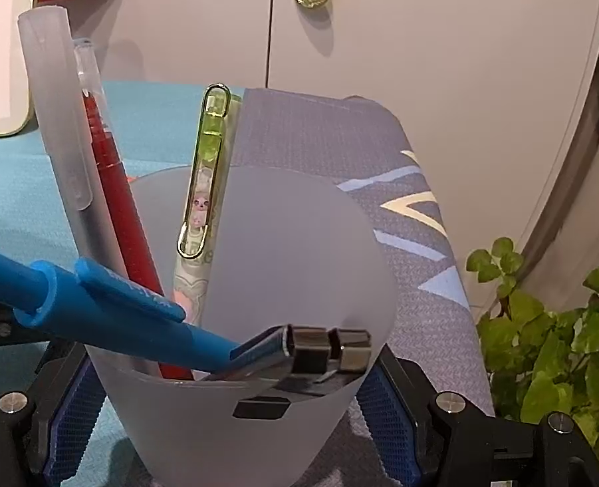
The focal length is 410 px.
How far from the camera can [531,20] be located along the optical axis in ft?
1.55

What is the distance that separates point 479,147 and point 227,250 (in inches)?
23.75

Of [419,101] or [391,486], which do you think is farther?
[419,101]

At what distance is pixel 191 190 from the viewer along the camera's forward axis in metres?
0.10

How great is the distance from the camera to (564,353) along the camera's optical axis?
1.041 ft

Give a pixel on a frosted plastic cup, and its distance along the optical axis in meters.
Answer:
(273, 424), 0.082 meters

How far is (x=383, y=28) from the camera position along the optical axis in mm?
518

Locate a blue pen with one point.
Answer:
[74, 297]

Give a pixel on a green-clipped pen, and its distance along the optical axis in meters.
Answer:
(201, 190), 0.102 meters

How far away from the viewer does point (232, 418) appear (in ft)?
0.26

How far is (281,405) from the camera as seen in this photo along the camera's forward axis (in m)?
0.08

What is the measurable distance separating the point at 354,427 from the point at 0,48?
1.302 feet

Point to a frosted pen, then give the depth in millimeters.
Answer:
(54,118), 60 millimeters

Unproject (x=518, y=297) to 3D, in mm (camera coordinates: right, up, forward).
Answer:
(288, -74, 481)

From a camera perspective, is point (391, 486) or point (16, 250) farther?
point (16, 250)

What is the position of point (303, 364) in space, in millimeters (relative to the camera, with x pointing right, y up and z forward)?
(1, -19, 64)

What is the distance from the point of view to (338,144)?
1.111 feet

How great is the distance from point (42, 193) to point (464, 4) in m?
0.57

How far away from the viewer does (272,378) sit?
68mm

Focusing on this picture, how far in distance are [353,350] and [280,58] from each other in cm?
57.2

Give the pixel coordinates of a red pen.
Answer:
[115,190]

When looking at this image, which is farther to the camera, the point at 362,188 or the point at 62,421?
the point at 362,188
